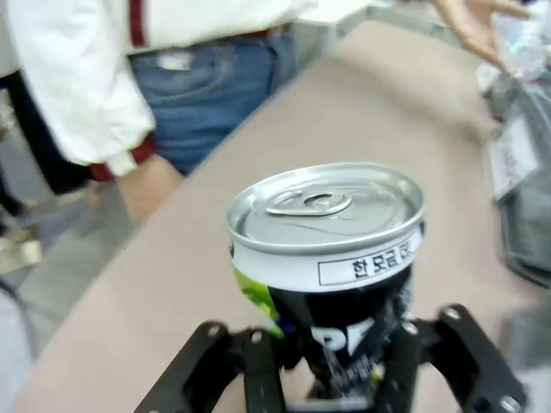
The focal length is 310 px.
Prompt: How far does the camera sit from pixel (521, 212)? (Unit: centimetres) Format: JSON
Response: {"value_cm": 25.0}

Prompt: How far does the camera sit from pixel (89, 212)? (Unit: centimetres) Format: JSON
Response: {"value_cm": 135.9}

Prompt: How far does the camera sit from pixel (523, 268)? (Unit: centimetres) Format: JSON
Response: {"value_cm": 25.4}

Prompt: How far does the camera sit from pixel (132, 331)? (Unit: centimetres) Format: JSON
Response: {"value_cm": 22.7}

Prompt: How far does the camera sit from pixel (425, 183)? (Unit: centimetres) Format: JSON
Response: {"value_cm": 33.9}

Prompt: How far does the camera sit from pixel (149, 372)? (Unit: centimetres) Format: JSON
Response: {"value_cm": 20.7}

